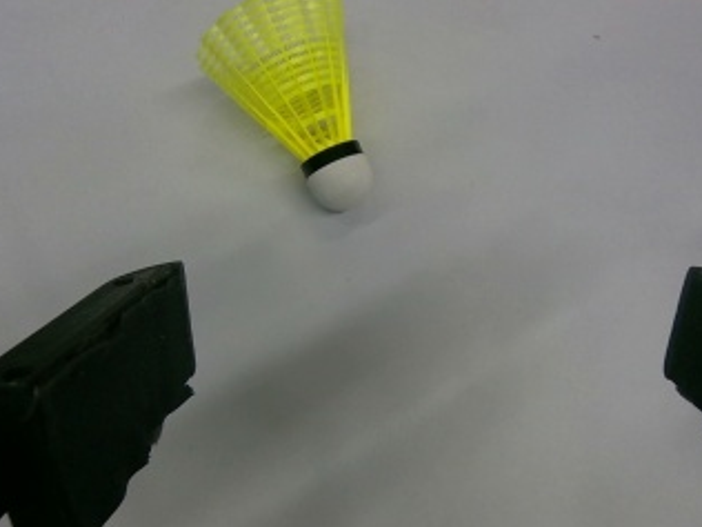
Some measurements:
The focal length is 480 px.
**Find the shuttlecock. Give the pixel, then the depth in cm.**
(298, 85), 18.3 cm

